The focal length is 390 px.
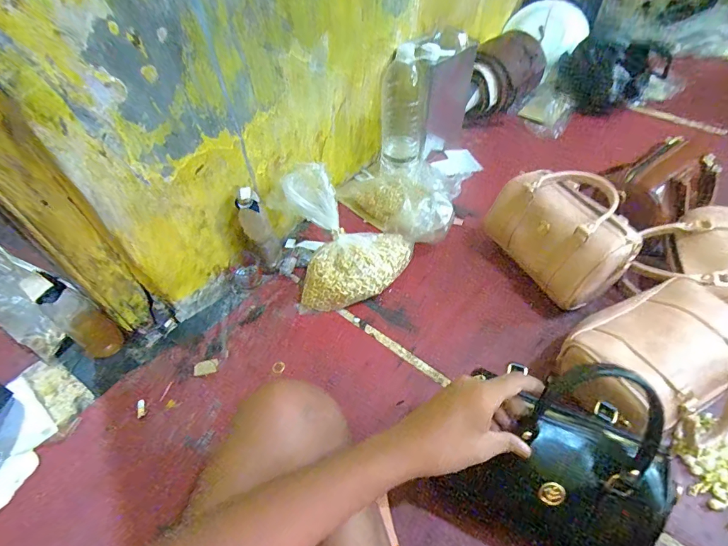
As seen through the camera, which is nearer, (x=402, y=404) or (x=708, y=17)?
(x=402, y=404)

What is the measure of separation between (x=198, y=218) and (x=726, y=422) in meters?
0.812

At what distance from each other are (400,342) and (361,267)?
0.145 m

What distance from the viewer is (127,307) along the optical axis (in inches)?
24.21

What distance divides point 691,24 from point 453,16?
1030mm

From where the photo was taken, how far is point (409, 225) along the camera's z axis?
0.742 meters

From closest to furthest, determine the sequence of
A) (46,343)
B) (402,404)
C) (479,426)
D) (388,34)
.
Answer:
(479,426), (402,404), (46,343), (388,34)

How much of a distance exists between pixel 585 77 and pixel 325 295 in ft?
3.444

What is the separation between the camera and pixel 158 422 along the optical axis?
59.7 cm

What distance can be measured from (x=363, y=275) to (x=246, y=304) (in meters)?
0.225

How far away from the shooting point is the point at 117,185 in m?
0.491

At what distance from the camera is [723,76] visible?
1.320m

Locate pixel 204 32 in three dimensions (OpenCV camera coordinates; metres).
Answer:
(-0.204, -0.307, 0.498)

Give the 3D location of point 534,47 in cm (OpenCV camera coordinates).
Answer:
(46.1, -61.1, 105.8)

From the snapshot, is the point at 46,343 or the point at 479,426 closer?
the point at 479,426

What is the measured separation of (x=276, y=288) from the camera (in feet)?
2.418

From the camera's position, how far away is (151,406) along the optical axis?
60.1 centimetres

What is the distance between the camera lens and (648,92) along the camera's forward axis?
122.1cm

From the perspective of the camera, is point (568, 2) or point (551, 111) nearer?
point (551, 111)

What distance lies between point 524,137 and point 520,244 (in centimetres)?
50.9

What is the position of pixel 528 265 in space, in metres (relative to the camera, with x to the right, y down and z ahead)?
(0.286, -0.013, 0.676)

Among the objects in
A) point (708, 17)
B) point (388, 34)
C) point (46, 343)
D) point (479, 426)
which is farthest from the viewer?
point (708, 17)

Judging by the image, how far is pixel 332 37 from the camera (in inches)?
26.93
